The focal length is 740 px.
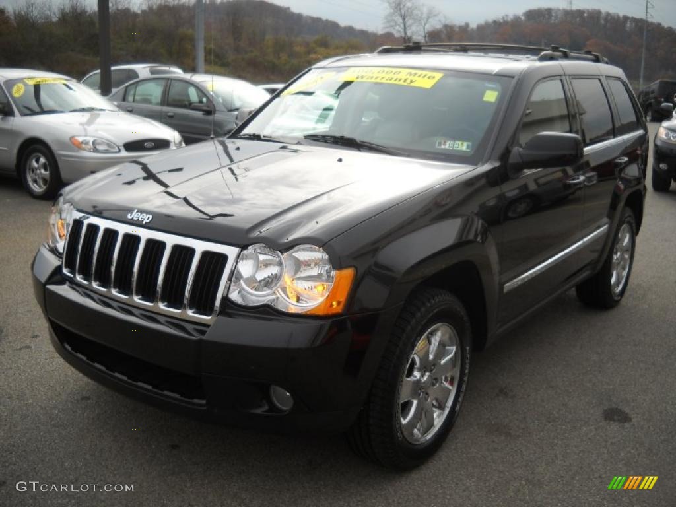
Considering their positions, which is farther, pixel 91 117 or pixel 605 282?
pixel 91 117

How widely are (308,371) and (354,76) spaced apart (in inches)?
89.4

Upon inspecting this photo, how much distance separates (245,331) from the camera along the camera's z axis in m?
2.49

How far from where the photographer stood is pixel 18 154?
8.69 meters

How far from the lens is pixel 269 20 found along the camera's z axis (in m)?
22.7

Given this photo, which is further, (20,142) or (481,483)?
(20,142)

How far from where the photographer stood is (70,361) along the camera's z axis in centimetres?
308

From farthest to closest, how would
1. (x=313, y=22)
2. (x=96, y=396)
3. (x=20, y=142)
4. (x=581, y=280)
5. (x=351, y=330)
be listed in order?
(x=313, y=22)
(x=20, y=142)
(x=581, y=280)
(x=96, y=396)
(x=351, y=330)

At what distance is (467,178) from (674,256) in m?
4.68

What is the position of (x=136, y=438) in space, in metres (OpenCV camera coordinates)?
(-0.87, 0.80, 3.20)

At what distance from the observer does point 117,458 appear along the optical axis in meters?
3.02

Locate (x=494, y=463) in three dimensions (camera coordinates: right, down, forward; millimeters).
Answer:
(662, 887, 3115)

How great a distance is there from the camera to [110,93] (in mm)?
13336

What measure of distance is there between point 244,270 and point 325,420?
0.60 meters

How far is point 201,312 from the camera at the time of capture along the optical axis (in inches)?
102

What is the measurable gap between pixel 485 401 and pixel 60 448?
202 centimetres

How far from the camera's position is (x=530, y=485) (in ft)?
9.70

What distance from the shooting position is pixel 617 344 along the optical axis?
4.64 meters

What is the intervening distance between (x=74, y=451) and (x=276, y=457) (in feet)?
2.74

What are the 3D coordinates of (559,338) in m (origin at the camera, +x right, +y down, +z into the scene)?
(1.41, 0.54, 4.70)

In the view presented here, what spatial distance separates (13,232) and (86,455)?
14.7 ft

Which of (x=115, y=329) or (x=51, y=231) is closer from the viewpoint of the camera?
(x=115, y=329)

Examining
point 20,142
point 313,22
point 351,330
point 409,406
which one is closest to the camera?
point 351,330
